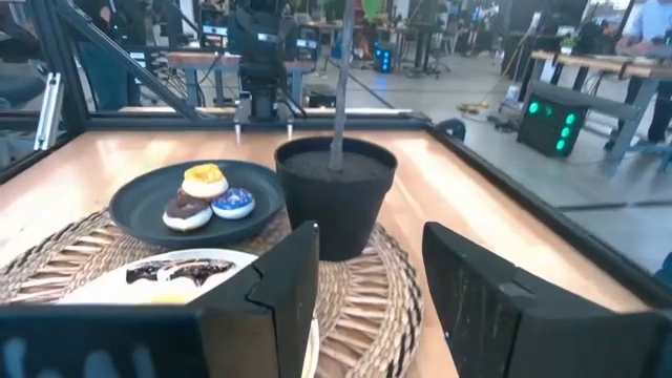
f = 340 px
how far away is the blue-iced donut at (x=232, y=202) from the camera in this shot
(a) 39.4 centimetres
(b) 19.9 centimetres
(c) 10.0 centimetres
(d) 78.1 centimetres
a
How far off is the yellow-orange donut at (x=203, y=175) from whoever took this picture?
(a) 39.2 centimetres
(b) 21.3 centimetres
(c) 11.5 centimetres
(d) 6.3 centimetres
a
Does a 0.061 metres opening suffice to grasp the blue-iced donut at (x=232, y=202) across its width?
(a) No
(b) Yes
b
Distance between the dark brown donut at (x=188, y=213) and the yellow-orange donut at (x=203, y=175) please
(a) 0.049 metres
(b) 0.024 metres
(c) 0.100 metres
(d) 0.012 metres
a
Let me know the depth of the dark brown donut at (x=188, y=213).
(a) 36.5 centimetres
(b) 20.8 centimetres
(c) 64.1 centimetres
a
